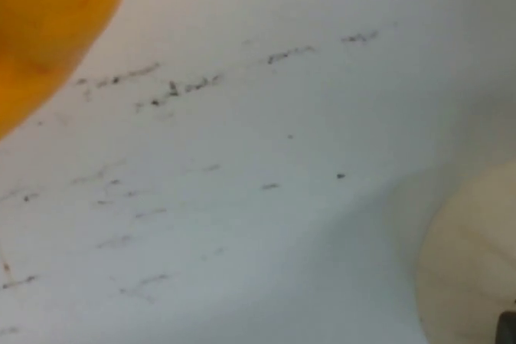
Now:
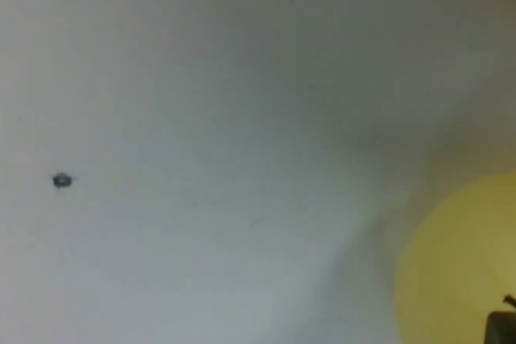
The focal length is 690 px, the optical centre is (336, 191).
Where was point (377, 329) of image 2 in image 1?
out of view
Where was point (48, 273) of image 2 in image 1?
out of view
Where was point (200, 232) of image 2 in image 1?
out of view
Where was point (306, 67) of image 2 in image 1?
out of view
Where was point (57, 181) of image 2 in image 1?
out of view
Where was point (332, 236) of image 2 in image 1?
out of view
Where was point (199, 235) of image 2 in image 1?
out of view
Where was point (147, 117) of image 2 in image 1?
out of view
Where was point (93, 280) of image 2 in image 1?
out of view
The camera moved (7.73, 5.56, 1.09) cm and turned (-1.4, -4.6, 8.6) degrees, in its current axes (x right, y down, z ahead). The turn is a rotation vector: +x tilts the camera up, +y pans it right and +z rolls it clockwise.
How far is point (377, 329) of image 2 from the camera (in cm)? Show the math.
In image 1: out of view, so can't triangulate
Depth by eye ≈ 16.4 cm
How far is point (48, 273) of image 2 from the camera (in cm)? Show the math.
In image 1: out of view, so can't triangulate
Depth by eye ≈ 16.0 cm
